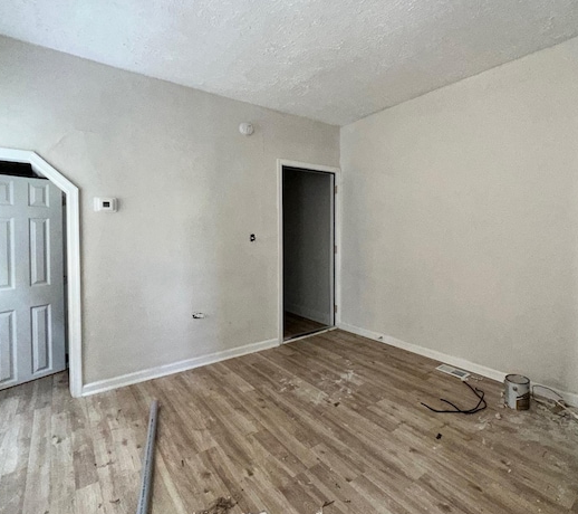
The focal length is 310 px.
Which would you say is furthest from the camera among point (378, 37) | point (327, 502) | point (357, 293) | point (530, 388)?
point (357, 293)

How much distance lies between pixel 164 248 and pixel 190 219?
379 millimetres

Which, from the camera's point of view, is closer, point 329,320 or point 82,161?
point 82,161

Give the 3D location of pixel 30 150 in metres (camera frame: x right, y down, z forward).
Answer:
(-1.99, -0.83, 2.31)

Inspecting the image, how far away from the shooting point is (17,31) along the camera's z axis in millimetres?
2083

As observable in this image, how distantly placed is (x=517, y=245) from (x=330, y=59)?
224 cm

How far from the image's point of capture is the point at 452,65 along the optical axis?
8.48ft

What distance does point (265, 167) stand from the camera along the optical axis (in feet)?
11.6

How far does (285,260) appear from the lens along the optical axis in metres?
5.39

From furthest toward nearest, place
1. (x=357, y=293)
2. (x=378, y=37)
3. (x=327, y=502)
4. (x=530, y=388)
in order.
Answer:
(x=357, y=293) → (x=530, y=388) → (x=378, y=37) → (x=327, y=502)

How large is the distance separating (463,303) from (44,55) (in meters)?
4.22

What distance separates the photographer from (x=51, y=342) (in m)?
3.05

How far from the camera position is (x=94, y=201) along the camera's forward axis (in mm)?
2583

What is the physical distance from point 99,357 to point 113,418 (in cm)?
59

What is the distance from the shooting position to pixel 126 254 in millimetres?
2790

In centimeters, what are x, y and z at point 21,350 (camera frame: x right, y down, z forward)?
(-243, 83, 285)

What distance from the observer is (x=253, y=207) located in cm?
350

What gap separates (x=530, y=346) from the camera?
267cm

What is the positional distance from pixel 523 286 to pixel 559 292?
0.23m

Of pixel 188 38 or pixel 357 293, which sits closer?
pixel 188 38

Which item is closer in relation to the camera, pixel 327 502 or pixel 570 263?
pixel 327 502

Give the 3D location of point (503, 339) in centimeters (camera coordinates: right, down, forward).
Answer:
(192, 72, 283)

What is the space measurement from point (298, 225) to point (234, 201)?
1.84 m
